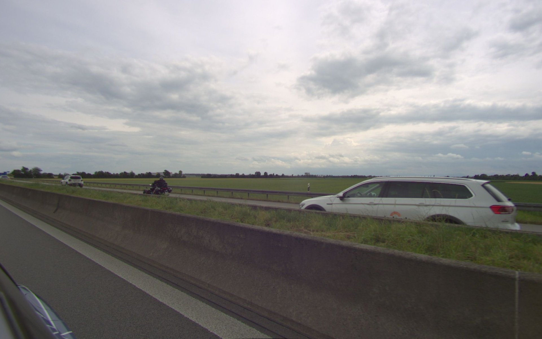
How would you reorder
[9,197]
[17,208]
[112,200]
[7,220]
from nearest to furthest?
[112,200] → [7,220] → [17,208] → [9,197]

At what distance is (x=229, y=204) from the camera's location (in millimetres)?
17607

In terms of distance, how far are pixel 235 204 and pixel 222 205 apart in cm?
147

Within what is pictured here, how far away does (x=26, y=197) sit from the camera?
13.1 metres

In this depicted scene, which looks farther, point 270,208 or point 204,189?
point 204,189

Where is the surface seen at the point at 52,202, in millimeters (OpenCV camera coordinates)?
(-7449, 1162, 9785)

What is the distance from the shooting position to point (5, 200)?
54.8ft

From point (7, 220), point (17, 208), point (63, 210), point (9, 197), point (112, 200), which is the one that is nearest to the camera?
point (112, 200)

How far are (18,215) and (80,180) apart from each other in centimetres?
2833

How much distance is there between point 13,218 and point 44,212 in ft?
3.65

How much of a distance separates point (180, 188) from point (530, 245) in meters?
19.0

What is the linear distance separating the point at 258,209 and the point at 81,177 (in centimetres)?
3076

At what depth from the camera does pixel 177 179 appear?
19.9 meters

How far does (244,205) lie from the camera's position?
16.9 metres

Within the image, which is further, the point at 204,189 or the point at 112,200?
the point at 204,189

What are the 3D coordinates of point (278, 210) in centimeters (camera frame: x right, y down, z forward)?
(61, 204, 1415)

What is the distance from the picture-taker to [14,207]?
43.3 feet

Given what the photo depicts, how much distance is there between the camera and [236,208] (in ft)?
49.3

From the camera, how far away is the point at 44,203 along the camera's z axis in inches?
414

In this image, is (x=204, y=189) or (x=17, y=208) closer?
(x=17, y=208)

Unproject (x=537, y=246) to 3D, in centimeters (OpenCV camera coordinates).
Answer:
(244, 68, 253)

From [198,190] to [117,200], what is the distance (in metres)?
18.7

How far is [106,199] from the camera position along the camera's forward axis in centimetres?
816
